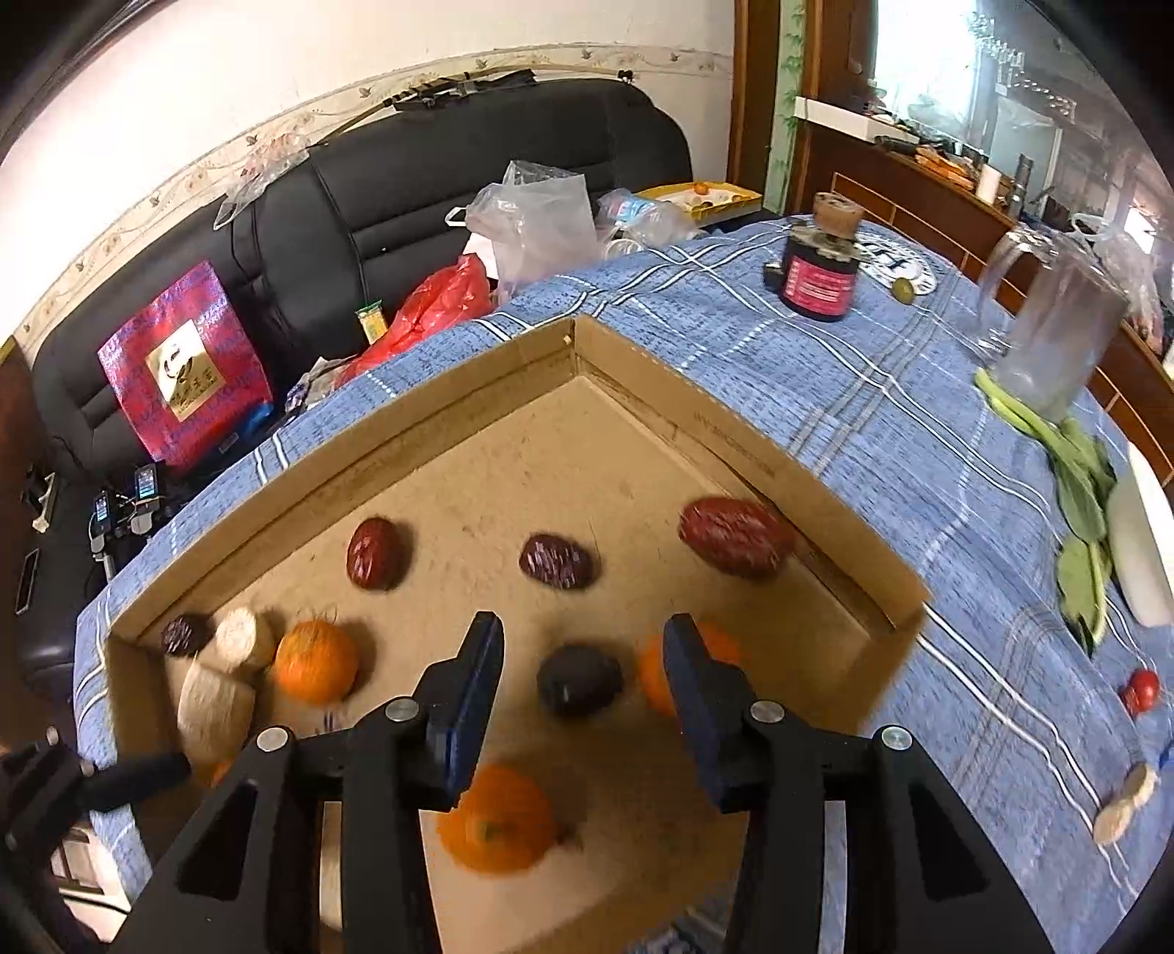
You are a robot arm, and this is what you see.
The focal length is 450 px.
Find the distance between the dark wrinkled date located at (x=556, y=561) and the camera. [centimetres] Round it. 16
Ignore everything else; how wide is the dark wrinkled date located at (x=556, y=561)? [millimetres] 18
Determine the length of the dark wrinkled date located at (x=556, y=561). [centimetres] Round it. 3
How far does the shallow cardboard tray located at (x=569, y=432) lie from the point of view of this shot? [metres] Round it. 0.21
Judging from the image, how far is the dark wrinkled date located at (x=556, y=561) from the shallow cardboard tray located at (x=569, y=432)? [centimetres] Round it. 8
